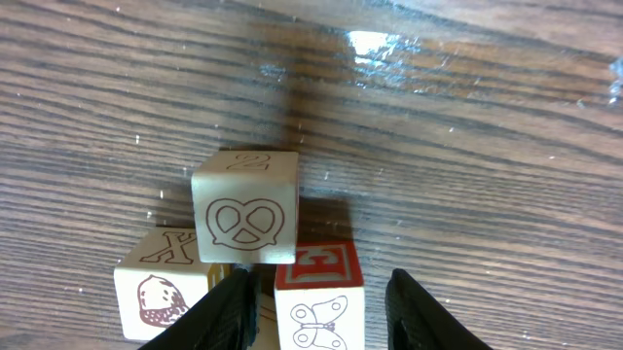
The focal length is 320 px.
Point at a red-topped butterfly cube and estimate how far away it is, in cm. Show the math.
Position in the image: (318, 283)
Endpoints: (275, 295), (363, 295)
Apparent span = 363 - 275 = 88 px
Physical span ≈ 2.8 cm
Distance from the camera = focal length × physical span / apparent span = 320 × 2.8 / 88 = 10.2 cm
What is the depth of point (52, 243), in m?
0.130
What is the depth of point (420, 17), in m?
0.104
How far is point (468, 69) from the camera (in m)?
0.109
